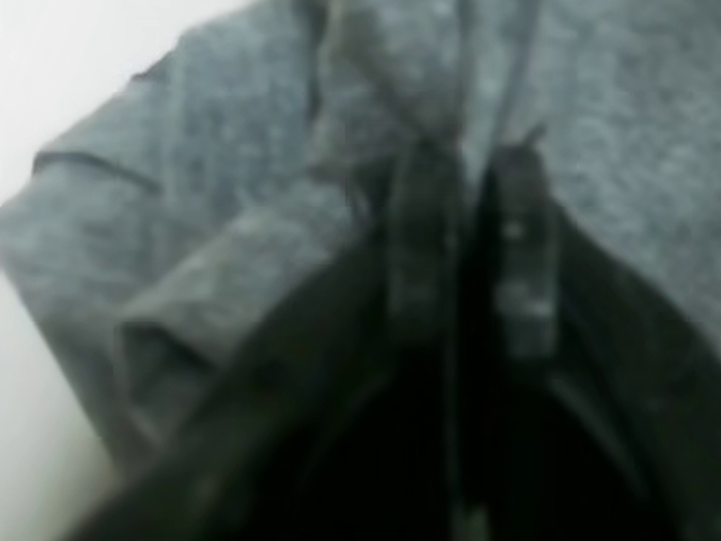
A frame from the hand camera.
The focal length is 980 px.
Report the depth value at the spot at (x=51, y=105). Close to 0.16 m.
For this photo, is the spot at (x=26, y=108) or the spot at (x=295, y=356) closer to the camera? That would be the spot at (x=295, y=356).
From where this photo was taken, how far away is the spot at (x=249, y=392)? 0.08 m or so.
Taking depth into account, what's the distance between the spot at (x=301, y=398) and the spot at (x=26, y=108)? Roughly 0.10 m.
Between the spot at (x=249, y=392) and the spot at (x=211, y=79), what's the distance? Roughly 0.07 m in a straight line.
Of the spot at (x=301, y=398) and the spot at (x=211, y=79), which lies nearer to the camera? The spot at (x=301, y=398) is in front.
